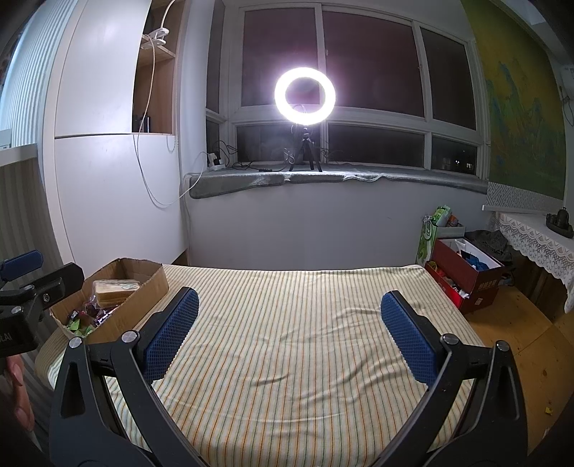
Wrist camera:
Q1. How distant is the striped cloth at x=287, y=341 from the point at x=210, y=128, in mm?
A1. 1375

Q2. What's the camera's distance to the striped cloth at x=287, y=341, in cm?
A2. 30.6

